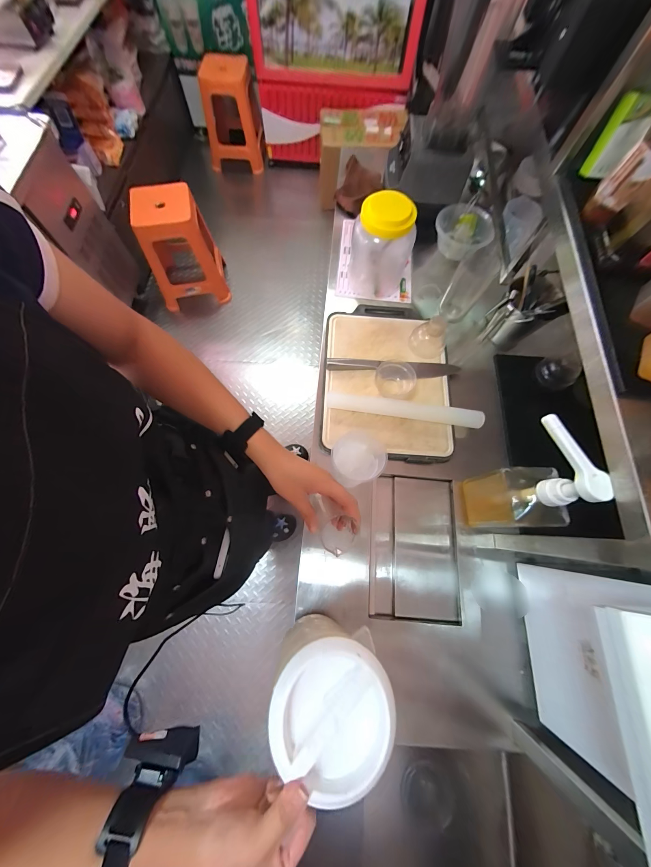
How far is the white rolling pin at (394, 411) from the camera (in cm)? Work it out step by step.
Opposite edges: (324, 398), (484, 421)
True span ≈ 36.3 cm
Span in the image = √((484 − 324)² + (421 − 398)²) = 162 px
Focal length ≈ 280 px
Depth = focal length × true span / span in the image = 280 × 36.3 / 162 = 62.7 cm
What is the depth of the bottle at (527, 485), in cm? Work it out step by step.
Opposite edges: (468, 526), (575, 440)
True span ≈ 23.6 cm
Span in the image = √((575 − 468)² + (526 − 440)²) = 137 px
Depth = focal length × true span / span in the image = 280 × 23.6 / 137 = 48.2 cm
